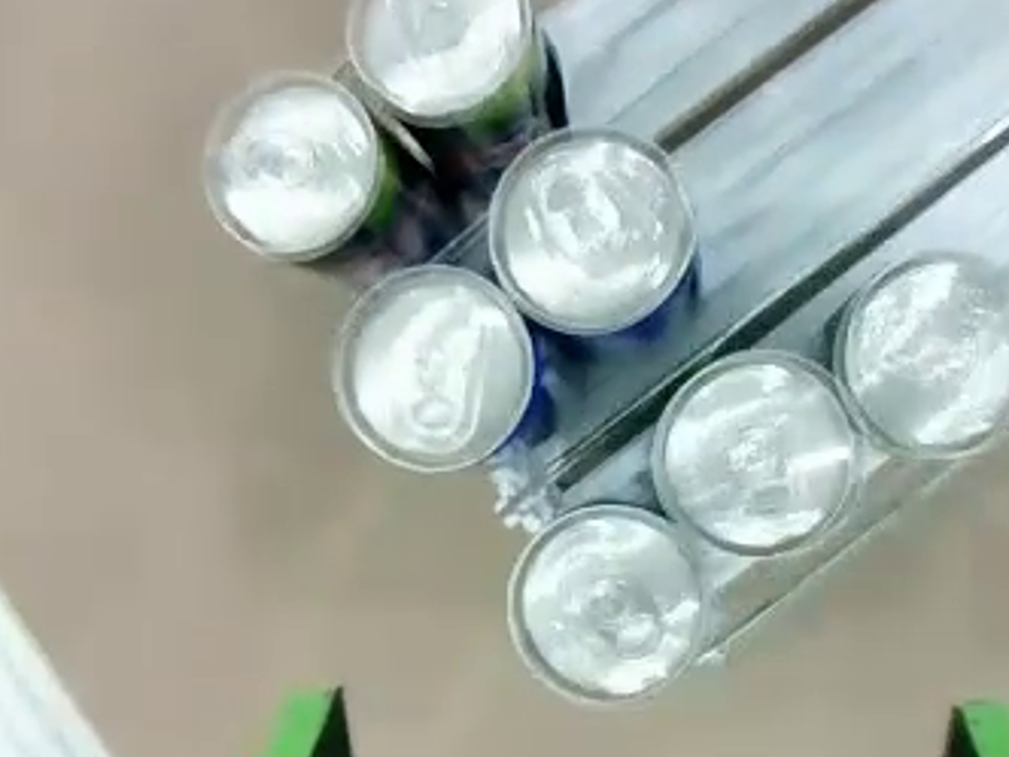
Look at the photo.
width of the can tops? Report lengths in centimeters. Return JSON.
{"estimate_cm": 5.2}
